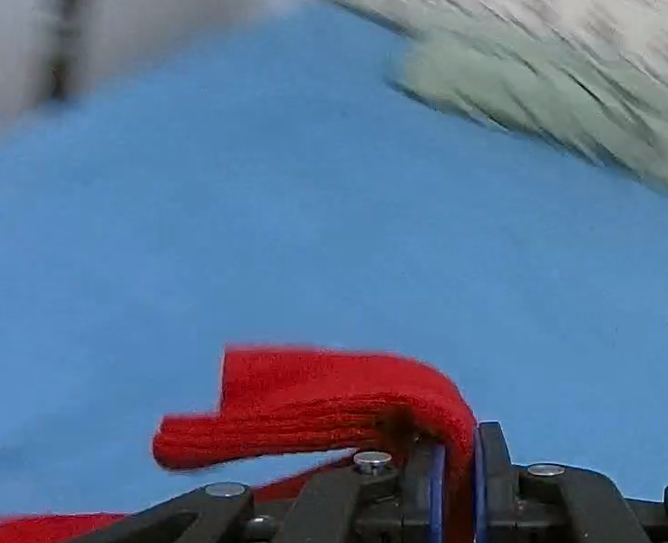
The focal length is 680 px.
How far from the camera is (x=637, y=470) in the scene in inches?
16.75

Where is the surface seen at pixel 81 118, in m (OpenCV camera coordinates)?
(-0.265, -0.155, 0.648)

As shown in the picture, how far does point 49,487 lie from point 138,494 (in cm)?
4.8

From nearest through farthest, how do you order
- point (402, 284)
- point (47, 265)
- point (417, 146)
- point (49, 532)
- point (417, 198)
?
point (49, 532)
point (47, 265)
point (402, 284)
point (417, 198)
point (417, 146)

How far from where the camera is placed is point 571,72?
1084 mm

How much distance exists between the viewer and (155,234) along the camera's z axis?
53.6 centimetres

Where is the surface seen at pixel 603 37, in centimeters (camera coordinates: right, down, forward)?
(55.2, -50.3, 127.9)

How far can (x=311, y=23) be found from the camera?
1251 mm

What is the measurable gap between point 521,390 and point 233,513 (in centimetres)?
42.1

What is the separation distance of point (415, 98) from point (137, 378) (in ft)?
2.538

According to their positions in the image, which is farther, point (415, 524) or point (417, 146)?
point (417, 146)

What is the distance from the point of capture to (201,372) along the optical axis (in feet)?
1.379

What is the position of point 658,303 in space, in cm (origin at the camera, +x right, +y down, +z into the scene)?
(34.5, 3.4, 65.9)

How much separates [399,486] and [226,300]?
38.8cm

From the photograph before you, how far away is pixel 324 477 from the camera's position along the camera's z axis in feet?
0.348

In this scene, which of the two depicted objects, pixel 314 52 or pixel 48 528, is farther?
pixel 314 52

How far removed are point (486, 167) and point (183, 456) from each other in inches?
31.09

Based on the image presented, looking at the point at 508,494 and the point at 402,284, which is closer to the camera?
the point at 508,494

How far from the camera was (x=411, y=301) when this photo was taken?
55.3cm

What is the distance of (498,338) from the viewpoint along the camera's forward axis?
1.755ft

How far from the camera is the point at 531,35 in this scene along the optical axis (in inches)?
51.36

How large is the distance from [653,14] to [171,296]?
123.2cm

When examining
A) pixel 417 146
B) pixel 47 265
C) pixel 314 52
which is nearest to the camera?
pixel 47 265
